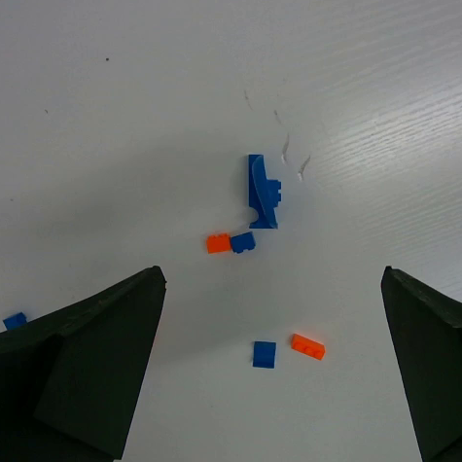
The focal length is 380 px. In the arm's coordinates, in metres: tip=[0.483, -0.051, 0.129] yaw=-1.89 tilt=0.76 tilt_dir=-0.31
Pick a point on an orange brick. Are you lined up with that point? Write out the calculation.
Orange brick: pixel (305, 345)
Where the gripper would land if it went straight down: (279, 237)
Gap right in the image ~ 0.018 m
Gap up in the image ~ -0.078 m
Image right, in the arm's axes = (cos(yaw), sin(yaw)) = (cos(-1.89), sin(-1.89)) = (-0.314, -0.949)
Image up, in the arm's axes = (-sin(yaw), cos(yaw)) = (0.949, -0.314)
Move = gap right * image right + gap up * image up = 0.018 * (-0.314, -0.949) + (-0.078) * (0.949, -0.314) = (-0.080, 0.007) m
New position = tip + move = (0.483, -0.051) + (-0.080, 0.007) = (0.403, -0.044) m
Length of the move = sqrt((-0.080)**2 + 0.007**2) = 0.080 m
Lined up (within 0.02 m)? 0.080 >= 0.02, so no
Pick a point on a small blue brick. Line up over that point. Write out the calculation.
Small blue brick: pixel (264, 352)
Where the gripper would land if it went straight down: (279, 237)
Gap right in the image ~ -0.011 m
Gap up in the image ~ -0.084 m
Image right, in the arm's axes = (cos(yaw), sin(yaw)) = (cos(-1.89), sin(-1.89)) = (-0.314, -0.949)
Image up, in the arm's axes = (-sin(yaw), cos(yaw)) = (0.949, -0.314)
Move = gap right * image right + gap up * image up = -0.011 * (-0.314, -0.949) + (-0.084) * (0.949, -0.314) = (-0.076, 0.037) m
New position = tip + move = (0.483, -0.051) + (-0.076, 0.037) = (0.407, -0.014) m
Length of the move = sqrt((-0.076)**2 + 0.037**2) = 0.085 m
Lined up to begin with (within 0.02 m)? 0.085 >= 0.02, so no
